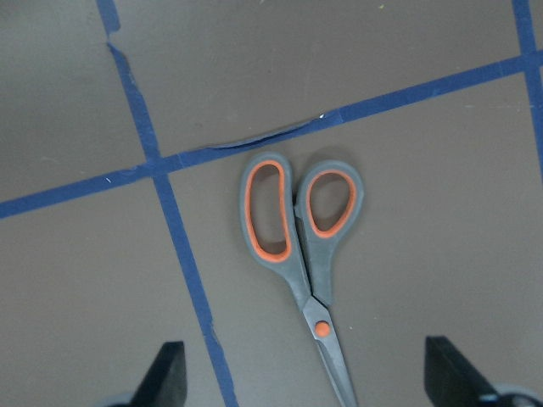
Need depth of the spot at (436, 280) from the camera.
26.1 cm.
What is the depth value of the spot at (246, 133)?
24.4 cm.
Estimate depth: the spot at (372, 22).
23.5 cm.
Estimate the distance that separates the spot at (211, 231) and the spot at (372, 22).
16.1 cm.
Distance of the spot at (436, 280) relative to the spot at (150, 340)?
19.5 cm.
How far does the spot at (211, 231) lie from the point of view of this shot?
25.3 cm.
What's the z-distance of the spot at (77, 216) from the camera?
25.0 cm.
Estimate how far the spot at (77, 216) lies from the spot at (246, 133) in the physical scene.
11.9 cm.
